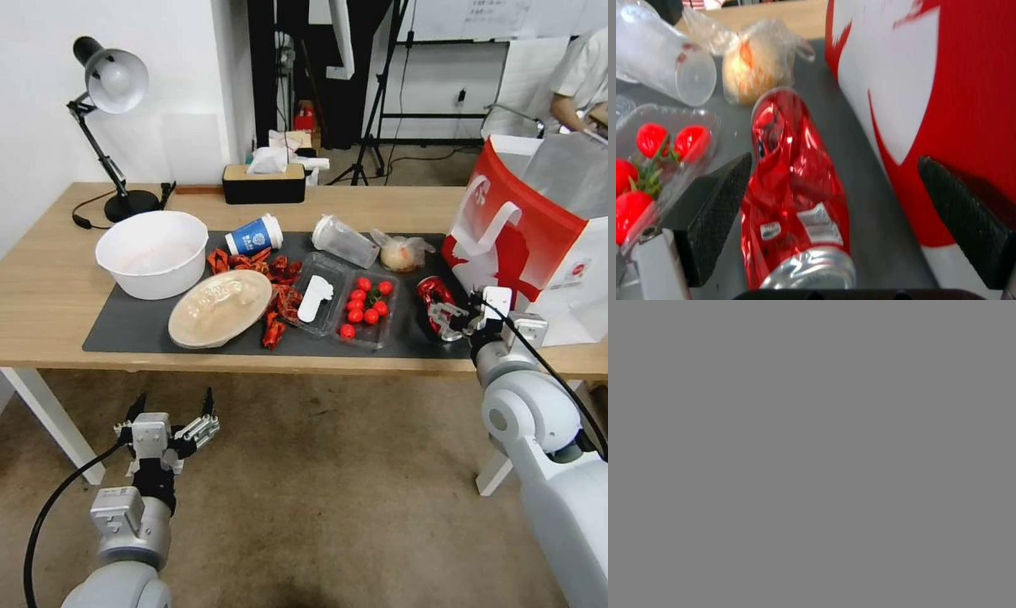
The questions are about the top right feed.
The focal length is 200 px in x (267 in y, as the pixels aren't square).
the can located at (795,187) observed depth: 13.7 centimetres
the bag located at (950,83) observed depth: 9.1 centimetres
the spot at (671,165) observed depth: 19.1 centimetres
